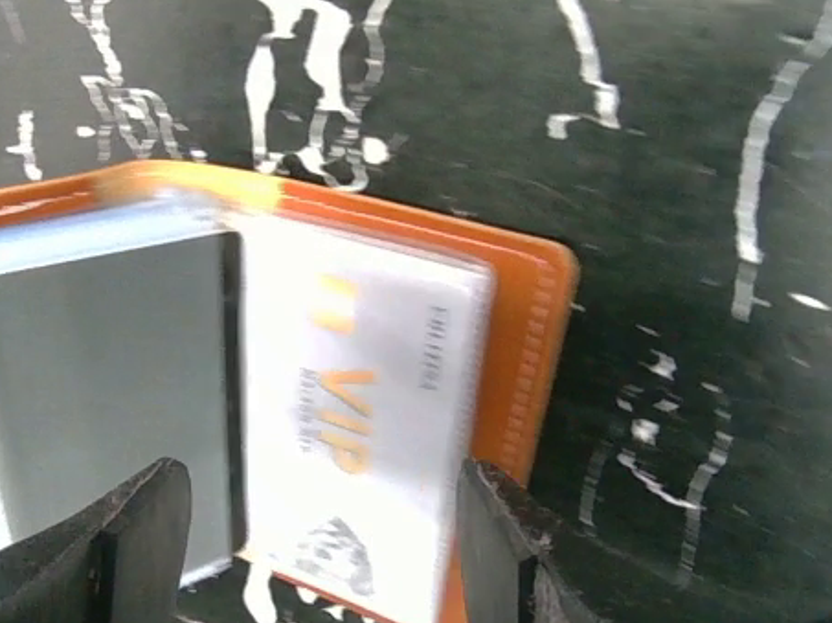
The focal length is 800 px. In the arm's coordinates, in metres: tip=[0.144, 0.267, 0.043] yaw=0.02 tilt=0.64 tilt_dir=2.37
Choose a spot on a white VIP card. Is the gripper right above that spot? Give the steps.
White VIP card: at (366, 309)
Where the gripper would land: (353, 443)
Error right in the image ~ 0.004 m
Error up in the image ~ 0.029 m
Image right, in the arm's axes = (cos(yaw), sin(yaw)) = (cos(0.02), sin(0.02)) = (1.000, 0.020)
Image up, in the arm's axes = (-sin(yaw), cos(yaw)) = (-0.020, 1.000)
Move = error right * image right + error up * image up = 0.004 * (1.000, 0.020) + 0.029 * (-0.020, 1.000) = (0.003, 0.029) m
Goal = tip + move = (0.144, 0.267) + (0.003, 0.029) = (0.147, 0.296) m
Length of the move = sqrt(0.003**2 + 0.029**2) = 0.029 m
Lined up (within 0.02 m)? 0.029 >= 0.02, so no
